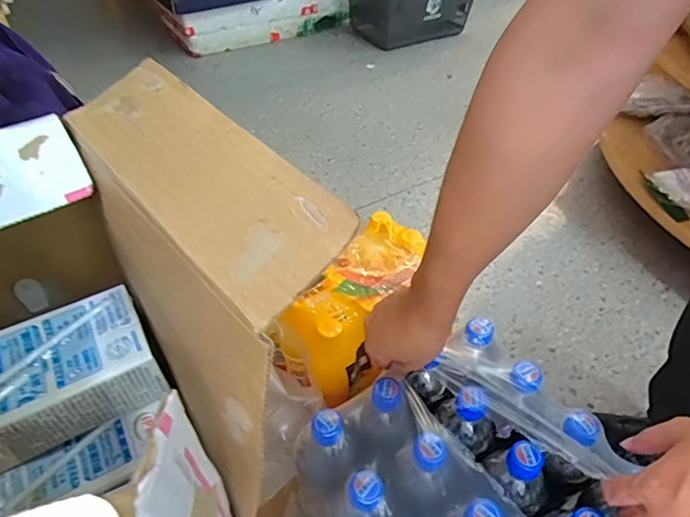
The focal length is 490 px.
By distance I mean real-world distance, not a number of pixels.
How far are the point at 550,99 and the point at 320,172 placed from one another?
0.911 metres

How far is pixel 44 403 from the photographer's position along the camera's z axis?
0.257 m

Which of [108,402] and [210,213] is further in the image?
[108,402]

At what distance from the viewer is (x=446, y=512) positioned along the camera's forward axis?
0.454 metres

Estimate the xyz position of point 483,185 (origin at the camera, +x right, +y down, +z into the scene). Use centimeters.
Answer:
(9.5, -5.0, 33.7)

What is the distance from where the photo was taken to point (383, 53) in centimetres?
164.5

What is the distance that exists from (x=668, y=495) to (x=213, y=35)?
1647 mm

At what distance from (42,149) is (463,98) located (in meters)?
1.356

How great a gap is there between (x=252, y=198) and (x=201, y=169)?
0.035 meters

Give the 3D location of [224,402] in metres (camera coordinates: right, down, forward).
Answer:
(-0.057, 0.068, 0.233)

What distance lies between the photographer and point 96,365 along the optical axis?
272mm

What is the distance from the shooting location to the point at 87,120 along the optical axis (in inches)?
10.46

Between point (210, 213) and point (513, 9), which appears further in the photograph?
point (513, 9)

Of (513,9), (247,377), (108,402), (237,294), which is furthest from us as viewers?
(513,9)

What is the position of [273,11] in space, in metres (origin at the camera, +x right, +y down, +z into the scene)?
(-0.237, -0.816, 1.628)

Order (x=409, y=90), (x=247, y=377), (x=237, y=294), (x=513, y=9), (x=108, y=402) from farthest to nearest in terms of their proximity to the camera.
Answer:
(x=513, y=9) → (x=409, y=90) → (x=108, y=402) → (x=247, y=377) → (x=237, y=294)

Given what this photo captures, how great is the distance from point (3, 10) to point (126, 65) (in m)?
1.132

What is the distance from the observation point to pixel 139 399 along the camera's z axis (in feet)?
0.953

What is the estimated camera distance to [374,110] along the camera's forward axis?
1.379 meters

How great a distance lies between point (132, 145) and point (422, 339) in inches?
11.60

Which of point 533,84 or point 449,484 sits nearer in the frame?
point 533,84

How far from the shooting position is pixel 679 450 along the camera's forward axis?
0.333 meters

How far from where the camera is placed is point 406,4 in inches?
62.84
